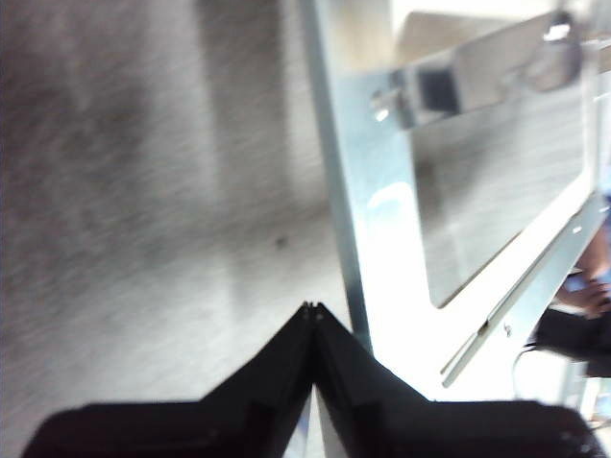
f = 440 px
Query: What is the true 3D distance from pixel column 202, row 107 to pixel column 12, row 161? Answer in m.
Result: about 0.052m
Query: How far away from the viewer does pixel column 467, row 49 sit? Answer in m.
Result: about 0.207m
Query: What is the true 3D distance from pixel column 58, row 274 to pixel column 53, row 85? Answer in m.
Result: about 0.046m
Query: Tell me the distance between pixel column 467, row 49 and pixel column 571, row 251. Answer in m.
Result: about 0.183m
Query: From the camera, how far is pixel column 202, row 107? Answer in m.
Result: about 0.132m
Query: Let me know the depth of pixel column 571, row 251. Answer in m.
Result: about 0.310m
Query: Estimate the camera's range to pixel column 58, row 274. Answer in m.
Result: about 0.112m
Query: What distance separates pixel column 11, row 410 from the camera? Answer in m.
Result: about 0.109m
